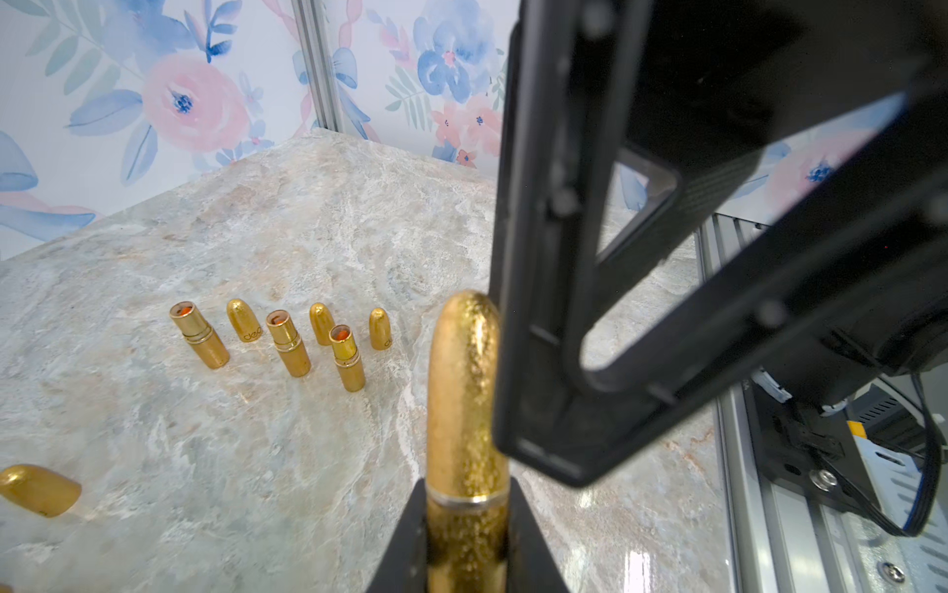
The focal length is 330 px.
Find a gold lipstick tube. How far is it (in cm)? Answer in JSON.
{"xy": [189, 319], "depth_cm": 25.0}
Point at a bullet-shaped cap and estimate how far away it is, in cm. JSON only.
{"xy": [241, 316], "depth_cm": 29.2}
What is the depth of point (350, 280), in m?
0.37
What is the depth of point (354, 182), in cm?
52.7
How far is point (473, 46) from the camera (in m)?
0.53
